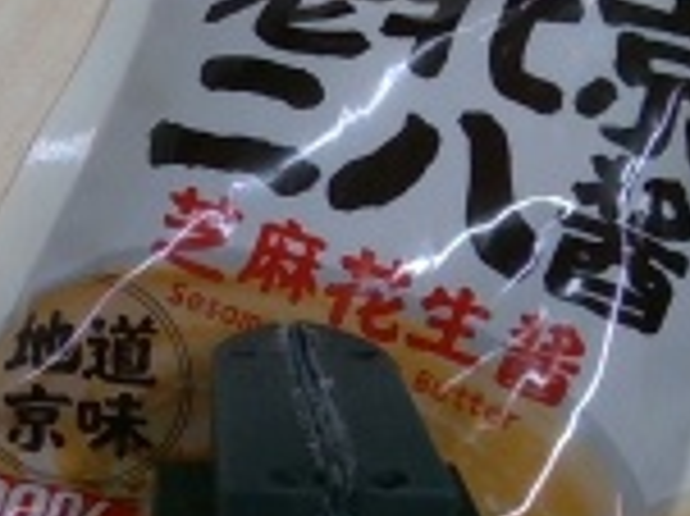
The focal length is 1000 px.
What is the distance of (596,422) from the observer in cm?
10.4

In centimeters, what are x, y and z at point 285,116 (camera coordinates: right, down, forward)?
(-0.7, -1.5, 10.9)

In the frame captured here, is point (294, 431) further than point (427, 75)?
No

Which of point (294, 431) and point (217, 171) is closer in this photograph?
point (294, 431)

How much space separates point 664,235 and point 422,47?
0.105ft

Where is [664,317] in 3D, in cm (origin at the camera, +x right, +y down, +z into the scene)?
(3.3, 0.6, 10.8)

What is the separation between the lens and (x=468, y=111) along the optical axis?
10.8 centimetres

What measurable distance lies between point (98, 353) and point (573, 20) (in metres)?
0.06

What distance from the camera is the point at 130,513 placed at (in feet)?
0.29

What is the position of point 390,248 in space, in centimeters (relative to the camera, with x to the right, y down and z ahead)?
(0.4, -0.1, 10.5)

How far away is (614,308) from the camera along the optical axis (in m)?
0.11

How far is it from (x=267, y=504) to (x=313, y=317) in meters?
0.03

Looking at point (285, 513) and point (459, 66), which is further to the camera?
point (459, 66)

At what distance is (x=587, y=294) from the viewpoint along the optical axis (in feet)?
0.35

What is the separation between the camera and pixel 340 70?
0.363ft

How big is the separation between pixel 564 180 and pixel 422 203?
15 mm

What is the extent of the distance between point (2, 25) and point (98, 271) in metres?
0.04

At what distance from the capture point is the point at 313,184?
0.349ft

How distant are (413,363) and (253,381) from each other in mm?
17

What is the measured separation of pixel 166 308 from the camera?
10.0cm

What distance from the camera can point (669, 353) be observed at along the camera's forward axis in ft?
0.36
